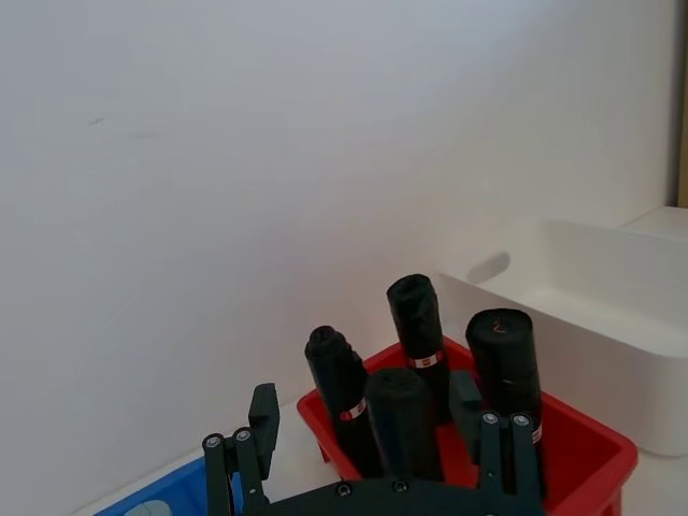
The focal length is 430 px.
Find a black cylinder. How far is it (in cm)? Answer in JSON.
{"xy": [398, 395], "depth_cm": 26.0}
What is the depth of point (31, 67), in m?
0.352
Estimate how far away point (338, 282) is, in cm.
53.0
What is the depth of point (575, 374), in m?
0.378
